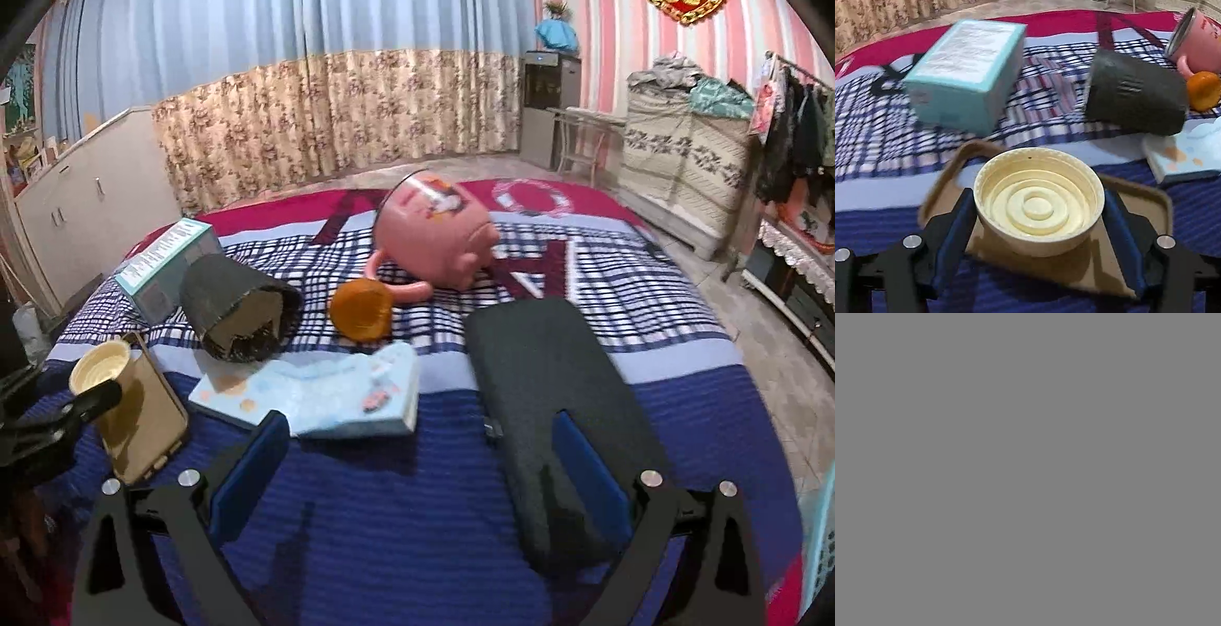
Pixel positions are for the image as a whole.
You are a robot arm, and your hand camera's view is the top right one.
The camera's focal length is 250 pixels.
The camera sees the dark paper cup seen at column 1137, row 98 at a depth of 6 inches.
The cream plastic lid seen at column 1038, row 205 lies at roughly 4 inches from the camera.
The z-distance from the camera to the point at column 934, row 145 is 7 inches.
The depth at the tan phone case seen at column 1096, row 263 is 5 inches.
Relative to the camera, the point at column 879, row 111 sits at a depth of 8 inches.
Judging by eye, the point at column 1132, row 172 is 7 inches from the camera.
The camera is separated from the point at column 1035, row 152 by 5 inches.
